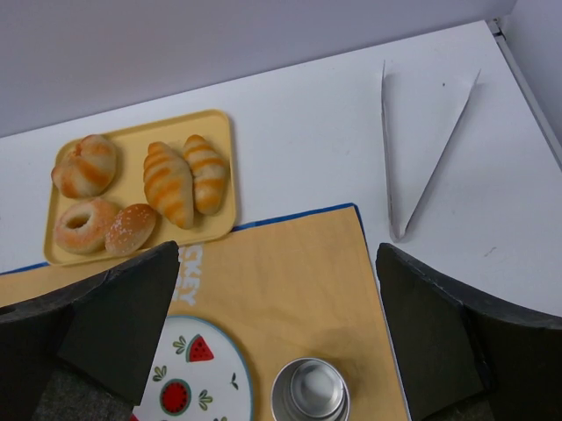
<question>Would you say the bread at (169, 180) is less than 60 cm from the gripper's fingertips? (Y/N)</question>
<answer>Y</answer>
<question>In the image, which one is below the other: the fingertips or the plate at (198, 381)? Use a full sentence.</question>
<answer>In the image, the plate at (198, 381) is below the fingertips.</answer>
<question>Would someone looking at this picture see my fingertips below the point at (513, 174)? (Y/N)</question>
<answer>Y.</answer>
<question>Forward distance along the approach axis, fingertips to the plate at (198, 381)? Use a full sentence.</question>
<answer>The remaining forward travel before the fingers are even with the plate at (198, 381) is 2.4 cm.</answer>
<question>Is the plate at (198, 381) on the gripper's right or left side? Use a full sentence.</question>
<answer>In this image, the plate at (198, 381) sits on the gripper's left.</answer>
